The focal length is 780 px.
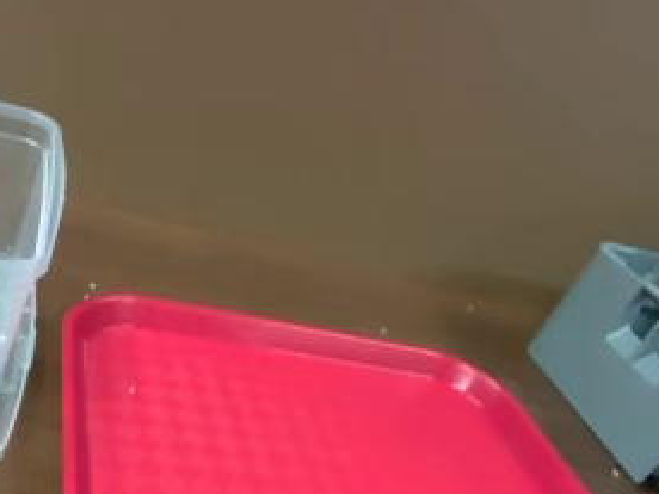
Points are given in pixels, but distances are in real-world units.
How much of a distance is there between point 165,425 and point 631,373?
335mm

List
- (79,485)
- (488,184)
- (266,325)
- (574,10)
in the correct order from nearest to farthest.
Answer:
(79,485), (266,325), (574,10), (488,184)

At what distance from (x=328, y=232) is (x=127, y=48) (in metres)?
0.221

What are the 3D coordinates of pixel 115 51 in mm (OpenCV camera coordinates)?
(-154, -141, 552)

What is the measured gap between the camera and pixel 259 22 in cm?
57.0

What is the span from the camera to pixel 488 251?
27.94 inches

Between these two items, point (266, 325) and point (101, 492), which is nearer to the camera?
point (101, 492)

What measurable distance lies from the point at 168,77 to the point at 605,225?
0.404m

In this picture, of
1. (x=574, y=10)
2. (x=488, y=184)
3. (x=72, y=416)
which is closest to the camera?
(x=72, y=416)

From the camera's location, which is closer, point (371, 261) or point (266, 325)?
point (266, 325)

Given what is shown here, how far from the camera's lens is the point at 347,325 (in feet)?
1.877

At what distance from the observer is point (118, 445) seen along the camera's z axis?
14.09 inches

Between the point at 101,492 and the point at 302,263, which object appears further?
the point at 302,263

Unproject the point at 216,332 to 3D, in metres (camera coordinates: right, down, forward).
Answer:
(-0.072, 0.054, 0.480)

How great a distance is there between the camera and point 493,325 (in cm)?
67.5

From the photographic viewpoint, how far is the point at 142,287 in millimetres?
508

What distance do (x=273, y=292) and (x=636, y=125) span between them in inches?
13.22

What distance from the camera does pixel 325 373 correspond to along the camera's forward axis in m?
0.495

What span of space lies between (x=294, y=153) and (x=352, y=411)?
0.774ft

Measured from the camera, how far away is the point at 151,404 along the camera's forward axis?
39.7cm

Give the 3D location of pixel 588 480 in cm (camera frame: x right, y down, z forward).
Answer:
(16.0, 14.7, 50.6)

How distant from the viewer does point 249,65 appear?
0.582 meters

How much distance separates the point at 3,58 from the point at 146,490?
347 millimetres
